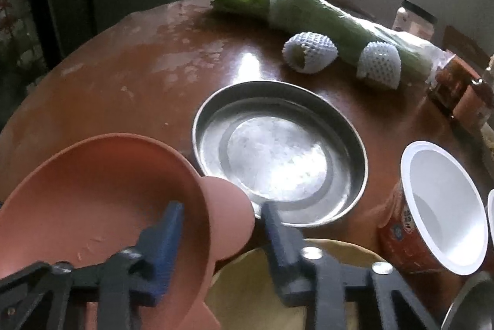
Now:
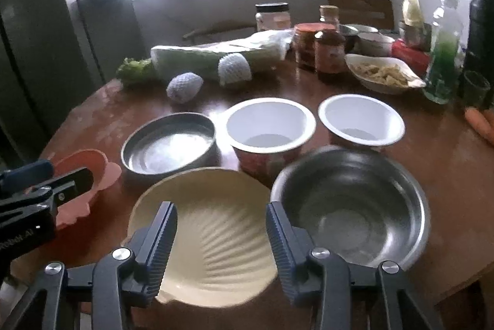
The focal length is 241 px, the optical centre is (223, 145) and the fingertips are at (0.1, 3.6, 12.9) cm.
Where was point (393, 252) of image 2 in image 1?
out of view
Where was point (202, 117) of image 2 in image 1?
[342, 119]
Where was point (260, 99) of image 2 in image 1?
[437, 147]
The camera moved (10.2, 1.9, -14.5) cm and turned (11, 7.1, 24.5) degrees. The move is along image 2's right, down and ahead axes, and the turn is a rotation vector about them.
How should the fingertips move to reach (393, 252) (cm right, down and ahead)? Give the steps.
Same point in image 1: out of view, so can't triangulate
Depth by eye ≈ 15.3 cm
Right of the camera ≈ 14.7 cm
Down from the camera ≈ 9.3 cm
From the fingertips = (right, down, depth) − fingertips = (14.7, 9.3, 15.3) − (0.1, 3.6, 12.9) = (14.6, 5.7, 2.4) cm
If I closed now, would that point be between the fingertips? no
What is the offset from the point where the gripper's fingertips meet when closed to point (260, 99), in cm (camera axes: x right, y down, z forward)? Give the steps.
Same point in image 1: (437, 147)
Lens distortion: too large to triangulate
Depth by eye ≈ 30.6 cm
Right of the camera = (x − centre x) × depth / focal length = (260 − 223) × 30.6 / 241 = 4.7 cm
Down from the camera = (y − centre y) × depth / focal length = (99 − 145) × 30.6 / 241 = -5.8 cm
From the fingertips = (right, down, depth) − fingertips = (4.7, -5.8, 30.6) − (0.1, 3.6, 12.9) = (4.6, -9.4, 17.7) cm
If I closed now, would that point be between the fingertips? no
